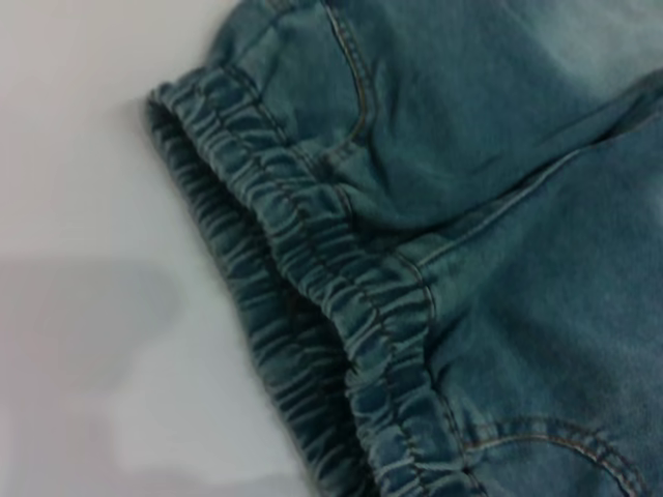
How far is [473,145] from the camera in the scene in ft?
1.075

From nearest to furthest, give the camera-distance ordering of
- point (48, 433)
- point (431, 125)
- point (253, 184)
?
1. point (48, 433)
2. point (253, 184)
3. point (431, 125)

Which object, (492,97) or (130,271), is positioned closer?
(130,271)

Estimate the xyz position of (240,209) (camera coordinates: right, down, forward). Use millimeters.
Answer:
(-35, -17, 261)

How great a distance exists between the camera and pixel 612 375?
0.291 metres

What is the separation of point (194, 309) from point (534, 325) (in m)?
0.156

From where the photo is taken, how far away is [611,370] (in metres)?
0.292

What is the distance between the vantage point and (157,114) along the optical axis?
0.267 m

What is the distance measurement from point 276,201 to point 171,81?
0.081 meters

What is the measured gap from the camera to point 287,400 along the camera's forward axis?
0.244 meters

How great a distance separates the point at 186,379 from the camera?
0.237 m

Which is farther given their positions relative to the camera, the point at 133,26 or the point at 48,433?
the point at 133,26

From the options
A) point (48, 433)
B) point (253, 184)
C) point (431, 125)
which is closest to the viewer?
point (48, 433)

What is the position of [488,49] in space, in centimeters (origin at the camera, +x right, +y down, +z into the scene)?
(9.4, -11.6, 36.3)

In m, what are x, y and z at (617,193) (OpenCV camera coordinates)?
(0.164, -0.033, 0.357)

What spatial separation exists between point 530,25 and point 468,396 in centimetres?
24.2

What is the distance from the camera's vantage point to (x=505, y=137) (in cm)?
33.9

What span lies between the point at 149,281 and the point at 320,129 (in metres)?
0.104

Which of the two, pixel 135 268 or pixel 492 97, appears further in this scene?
pixel 492 97

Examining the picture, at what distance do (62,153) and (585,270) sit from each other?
0.253 m

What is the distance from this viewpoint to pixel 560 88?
37.5cm

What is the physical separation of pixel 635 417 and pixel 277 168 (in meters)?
0.194

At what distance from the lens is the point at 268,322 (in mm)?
251
